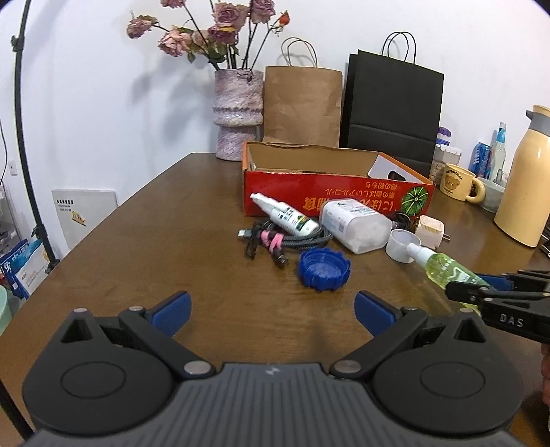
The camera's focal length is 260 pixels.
> The black paper bag @ <392, 110> is where the brown paper bag @ <303, 107> has to end up. Which way does it move, left or right?
A) left B) right
B
> Quick one: the white spray bottle wider than 0.01 m?
A) No B) Yes
B
> Down or up in the picture: which way must the black paper bag @ <392, 110> go to end up at the blue screw lid?
A) down B) up
A
> Does the blue screw lid have a width larger than 0.028 m?
A) No B) Yes
B
